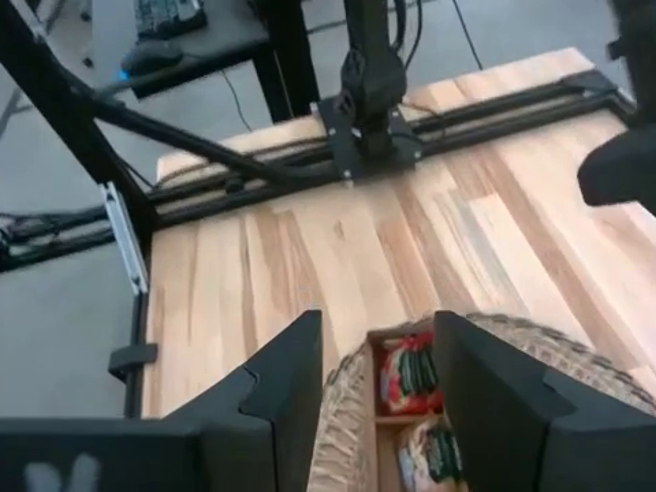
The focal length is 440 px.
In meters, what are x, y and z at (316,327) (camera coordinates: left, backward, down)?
(0.002, -0.097, 0.018)

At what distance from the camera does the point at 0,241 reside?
67.0 centimetres

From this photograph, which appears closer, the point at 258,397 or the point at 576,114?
the point at 258,397

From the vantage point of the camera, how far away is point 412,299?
526 mm

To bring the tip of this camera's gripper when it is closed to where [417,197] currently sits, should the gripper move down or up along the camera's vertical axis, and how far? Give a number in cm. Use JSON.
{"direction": "up", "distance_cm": 8.8}

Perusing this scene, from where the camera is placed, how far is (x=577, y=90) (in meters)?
0.679

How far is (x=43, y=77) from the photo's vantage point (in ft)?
1.554

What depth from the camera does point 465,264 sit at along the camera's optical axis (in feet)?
1.779

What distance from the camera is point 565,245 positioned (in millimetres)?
533

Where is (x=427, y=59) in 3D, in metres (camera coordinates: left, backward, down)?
(-0.522, -2.320, -0.982)

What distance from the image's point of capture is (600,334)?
1.509 ft

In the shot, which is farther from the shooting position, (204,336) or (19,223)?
(19,223)

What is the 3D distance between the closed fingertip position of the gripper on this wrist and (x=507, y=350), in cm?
3.5

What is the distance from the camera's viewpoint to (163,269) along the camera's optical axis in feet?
2.059

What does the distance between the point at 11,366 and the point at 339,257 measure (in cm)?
158.5

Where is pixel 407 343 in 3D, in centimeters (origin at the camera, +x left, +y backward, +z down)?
(-7.6, -42.0, 9.3)

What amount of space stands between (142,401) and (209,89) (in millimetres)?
2138

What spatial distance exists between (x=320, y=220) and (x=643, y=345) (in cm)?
40.6

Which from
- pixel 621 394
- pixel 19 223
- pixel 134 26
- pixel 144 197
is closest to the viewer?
pixel 621 394

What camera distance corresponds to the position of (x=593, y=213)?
1.813 ft

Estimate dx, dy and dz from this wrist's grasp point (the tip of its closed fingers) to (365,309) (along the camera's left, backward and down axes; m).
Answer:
(-0.033, -0.421, 0.057)

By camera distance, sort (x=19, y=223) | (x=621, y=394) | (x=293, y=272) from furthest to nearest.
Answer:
(x=19, y=223) > (x=293, y=272) > (x=621, y=394)

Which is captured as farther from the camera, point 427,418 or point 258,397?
point 427,418

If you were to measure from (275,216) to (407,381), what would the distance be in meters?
0.335

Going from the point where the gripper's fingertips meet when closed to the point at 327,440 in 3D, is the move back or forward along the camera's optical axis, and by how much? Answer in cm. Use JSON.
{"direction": "forward", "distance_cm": 33.4}

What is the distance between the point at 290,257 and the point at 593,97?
0.518m

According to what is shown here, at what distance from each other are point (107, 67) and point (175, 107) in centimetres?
151.3
